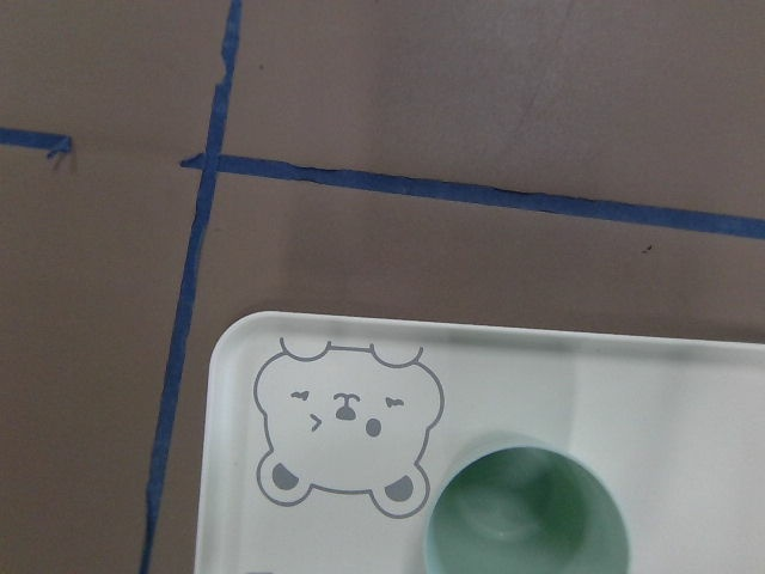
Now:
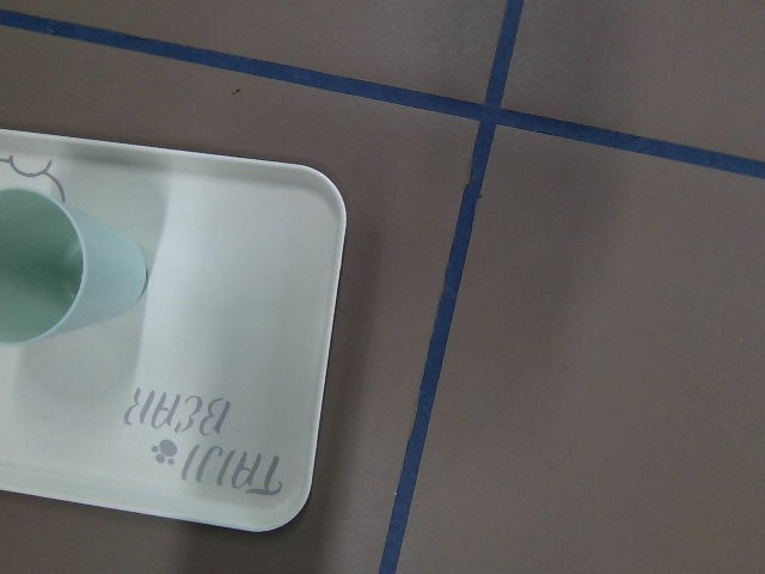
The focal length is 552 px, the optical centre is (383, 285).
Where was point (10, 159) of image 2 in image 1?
[370, 348]
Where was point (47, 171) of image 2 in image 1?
[418, 361]
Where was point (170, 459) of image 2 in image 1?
out of view
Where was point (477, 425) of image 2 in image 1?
out of view
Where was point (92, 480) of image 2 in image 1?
out of view
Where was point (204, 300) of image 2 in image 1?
[635, 513]
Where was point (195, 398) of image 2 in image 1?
out of view
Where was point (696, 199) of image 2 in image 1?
out of view
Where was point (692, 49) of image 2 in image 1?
out of view
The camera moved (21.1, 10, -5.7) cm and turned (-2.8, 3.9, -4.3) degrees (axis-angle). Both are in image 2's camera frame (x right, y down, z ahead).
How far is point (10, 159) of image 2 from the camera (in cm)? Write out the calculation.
Match in image 1: (370, 348)
Lens distortion: small
With the camera's turn undone = (370, 348) rotated by (2.8, -3.9, 4.3) degrees = (329, 318)
Parallax in x = 329 - 10 = 319 px
Pixels from centre = 329 - 383 = -54 px
Depth = (focal length · move right - pixels from centre · move ahead) / parallax = (552 · 21.1 - (-54) · (-5.7)) / 319 = (11647.2 - 307.8) / 319 = 11339.4 / 319 = 35.5 cm
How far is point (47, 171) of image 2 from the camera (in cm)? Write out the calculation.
Match in image 1: (418, 361)
Lens distortion: small
With the camera's turn undone = (418, 361) rotated by (2.8, -3.9, 4.3) degrees = (376, 335)
Parallax in x = 376 - 47 = 329 px
Pixels from centre = 376 - 383 = -7 px
Depth = (focal length · move right - pixels from centre · move ahead) / parallax = (552 · 21.1 - (-7) · (-5.7)) / 329 = (11647.2 - 39.9) / 329 = 11607.3 / 329 = 35.3 cm
